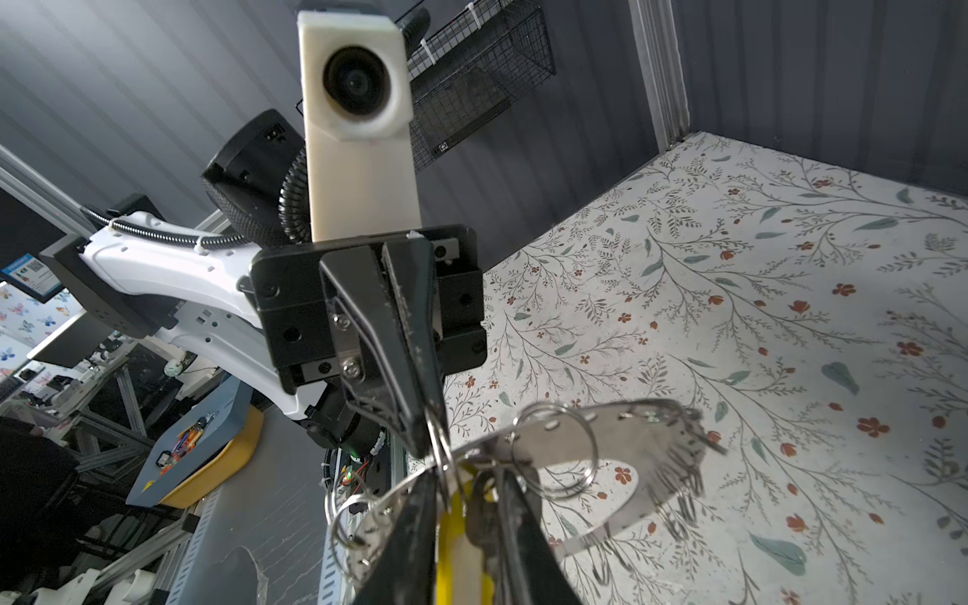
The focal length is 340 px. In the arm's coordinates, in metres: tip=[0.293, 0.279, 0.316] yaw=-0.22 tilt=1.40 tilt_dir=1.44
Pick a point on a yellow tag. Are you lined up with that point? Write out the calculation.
Yellow tag: pixel (452, 555)
Going straight down, the gripper lands at: (462, 488)
Offset right in the image ≈ 0.001 m
Offset up in the image ≈ -0.016 m
Image right, in the arm's axes = (cos(yaw), sin(yaw)) = (cos(-0.22), sin(-0.22)) = (0.976, -0.218)
Image up, in the arm's axes = (-sin(yaw), cos(yaw)) = (0.218, 0.976)
Move = offset right * image right + offset up * image up = 0.001 * (0.976, -0.218) + (-0.016) * (0.218, 0.976) = (-0.003, -0.016) m
Target = tip + move = (0.293, 0.279) + (-0.003, -0.016) = (0.290, 0.263) m
Length of the move = sqrt((-0.003)^2 + (-0.016)^2) = 0.016 m
Lined up (within 0.02 m)? 0.016 < 0.02, so yes
